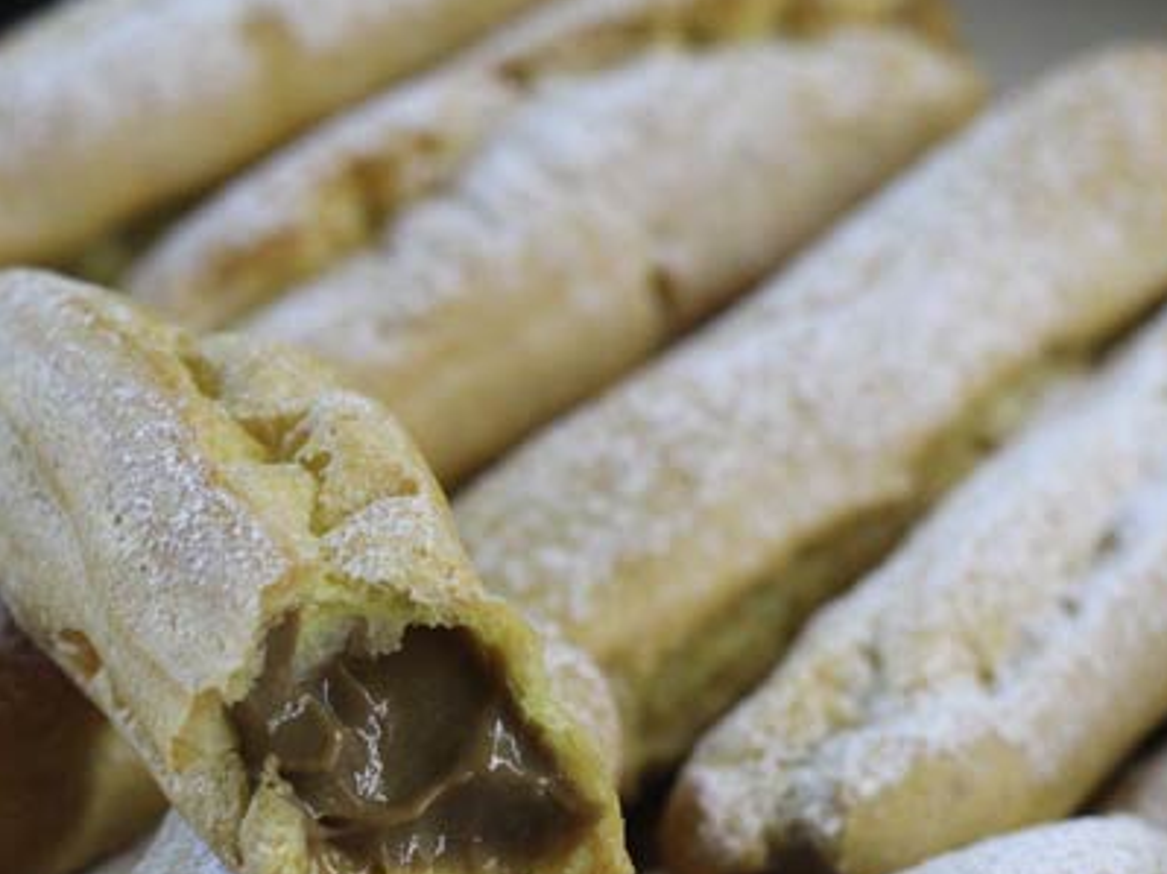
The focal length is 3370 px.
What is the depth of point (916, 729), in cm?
33.5
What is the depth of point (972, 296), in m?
0.385
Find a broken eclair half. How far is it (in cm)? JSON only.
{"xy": [258, 612], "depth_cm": 28.2}
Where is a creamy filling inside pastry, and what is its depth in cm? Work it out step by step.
Pixel: (408, 758)
Endpoints: (247, 694), (586, 825)
Size in the image = √((586 − 247)² + (825 − 694)²) = 363 px
Actual size ≈ 3.1 cm
Distance = focal length × actual size / size in the image = 3370 × 3.1 / 363 = 28.8 cm
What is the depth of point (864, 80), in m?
0.427
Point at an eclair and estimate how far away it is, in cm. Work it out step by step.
Pixel: (560, 200)
Endpoints: (191, 323), (963, 59)
Size in the image = √((963 − 191)² + (323 − 59)²) = 816 px
Actual size ≈ 9.7 cm
Distance = focal length × actual size / size in the image = 3370 × 9.7 / 816 = 40.1 cm
